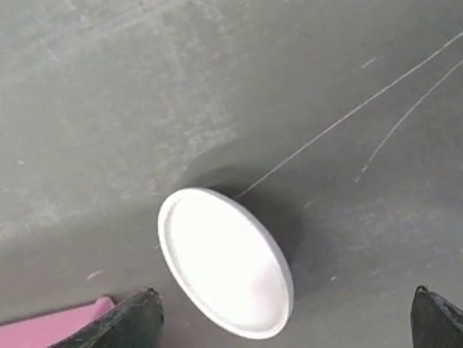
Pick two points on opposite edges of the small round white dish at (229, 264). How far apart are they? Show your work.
Actual size ≈ 5.1 cm
Edge pixels: (166, 201), (286, 322)
Size in the image = √((286 - 166)² + (322 - 201)²) = 170 px
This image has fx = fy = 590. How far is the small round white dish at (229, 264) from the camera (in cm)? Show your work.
Distance = focal length × actual size / size in the image = 590 × 5.1 / 170 = 17.7 cm
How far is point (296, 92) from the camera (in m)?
0.166
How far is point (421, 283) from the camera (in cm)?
19.1
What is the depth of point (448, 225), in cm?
17.9
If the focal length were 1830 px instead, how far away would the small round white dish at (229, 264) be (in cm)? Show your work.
Distance = focal length × actual size / size in the image = 1830 × 5.1 / 170 = 54.9 cm
